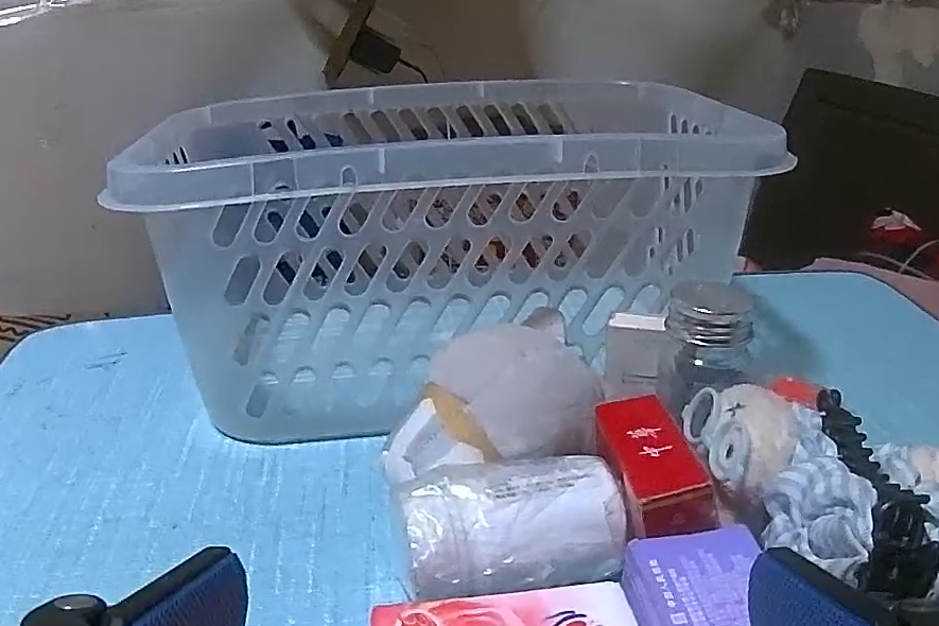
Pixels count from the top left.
Q1. If a scanner moves across this frame right to left, which of the plush toy at (745, 429) or the white roll at (521, 524) gets scanned earlier?
A1. The plush toy.

Q2. Which way do you tap the plush toy at (745, 429), left or right in this view, to open the gap between it and the white roll at (521, 524)?
A2. Right.

